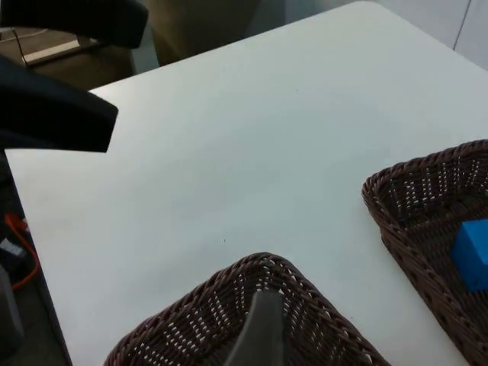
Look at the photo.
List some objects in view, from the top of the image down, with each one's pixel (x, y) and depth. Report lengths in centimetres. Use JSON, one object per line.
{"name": "brown wicker basket", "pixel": [419, 206], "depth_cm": 52.4}
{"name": "orange cable", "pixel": [14, 223], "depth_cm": 145.0}
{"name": "blue box", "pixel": [469, 253], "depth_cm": 44.8}
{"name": "brown wicker basket", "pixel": [203, 327], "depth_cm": 43.0}

